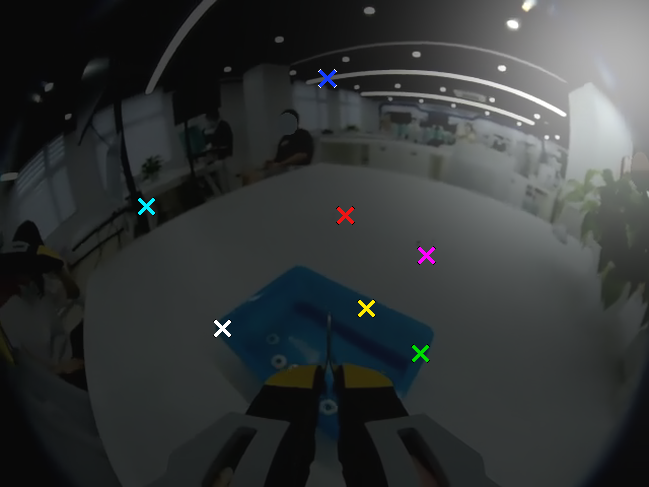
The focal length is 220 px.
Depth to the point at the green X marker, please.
15.1 cm
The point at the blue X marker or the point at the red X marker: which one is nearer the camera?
The point at the red X marker
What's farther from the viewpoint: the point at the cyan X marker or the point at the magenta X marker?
The point at the cyan X marker
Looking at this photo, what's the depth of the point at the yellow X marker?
20.1 cm
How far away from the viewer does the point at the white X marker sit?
17.6 cm
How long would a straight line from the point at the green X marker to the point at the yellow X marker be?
6.9 cm
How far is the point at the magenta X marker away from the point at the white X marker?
33.3 cm
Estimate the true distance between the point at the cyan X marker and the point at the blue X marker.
441.1 cm
